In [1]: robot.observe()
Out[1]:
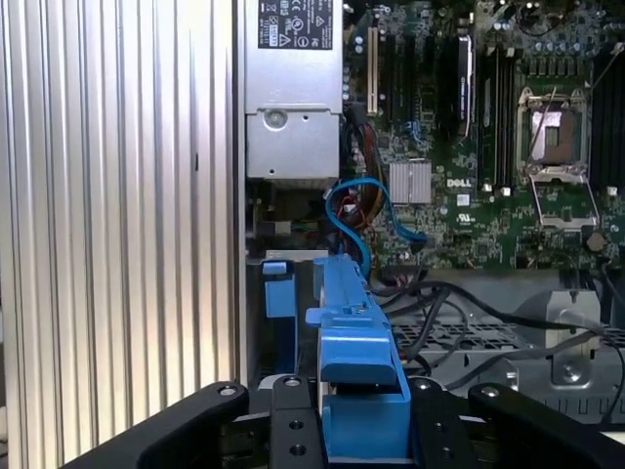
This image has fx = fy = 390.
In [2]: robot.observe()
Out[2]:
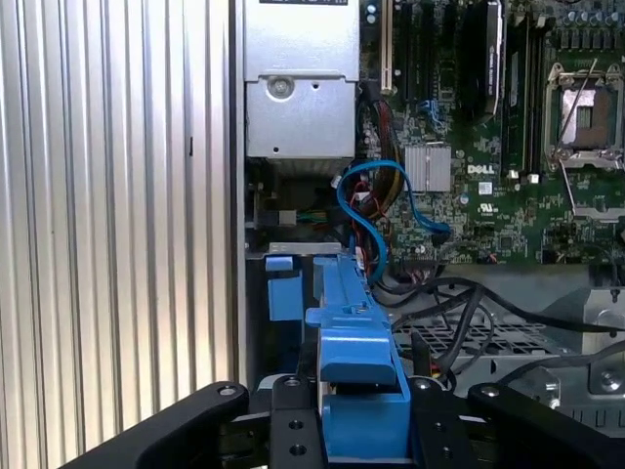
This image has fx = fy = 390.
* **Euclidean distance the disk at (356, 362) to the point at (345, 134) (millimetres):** 153
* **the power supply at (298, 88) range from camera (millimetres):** 220
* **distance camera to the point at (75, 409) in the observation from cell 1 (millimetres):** 426
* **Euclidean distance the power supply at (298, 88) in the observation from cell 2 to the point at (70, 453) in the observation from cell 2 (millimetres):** 424
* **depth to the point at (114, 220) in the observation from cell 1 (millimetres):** 418
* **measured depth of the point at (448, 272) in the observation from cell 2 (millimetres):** 389
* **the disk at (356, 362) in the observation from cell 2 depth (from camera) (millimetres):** 103
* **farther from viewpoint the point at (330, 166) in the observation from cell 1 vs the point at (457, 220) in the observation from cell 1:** point at (457, 220) in the observation from cell 1
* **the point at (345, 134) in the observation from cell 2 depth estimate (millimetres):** 223
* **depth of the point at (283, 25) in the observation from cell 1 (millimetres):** 255
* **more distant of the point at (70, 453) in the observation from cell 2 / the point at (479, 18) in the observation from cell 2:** point at (70, 453) in the observation from cell 2
